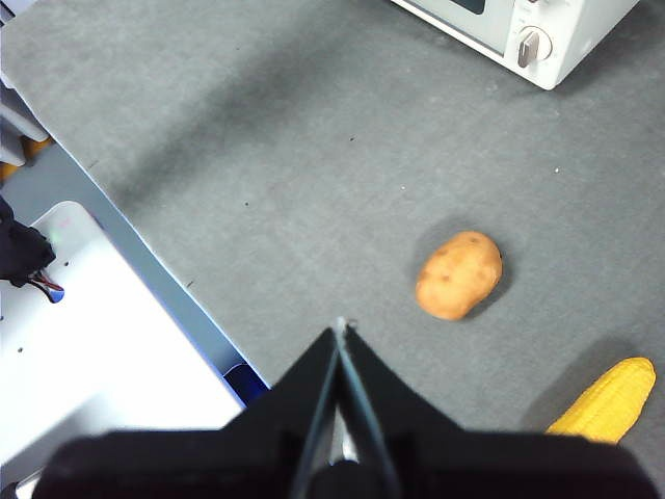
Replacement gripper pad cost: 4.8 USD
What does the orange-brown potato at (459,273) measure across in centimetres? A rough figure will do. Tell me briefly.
The width across the orange-brown potato at (459,273) works out to 6 cm.

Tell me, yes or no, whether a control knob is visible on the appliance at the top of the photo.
Yes

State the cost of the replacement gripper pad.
4.8 USD

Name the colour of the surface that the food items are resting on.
Grey

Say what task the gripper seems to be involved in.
Picking up toy food

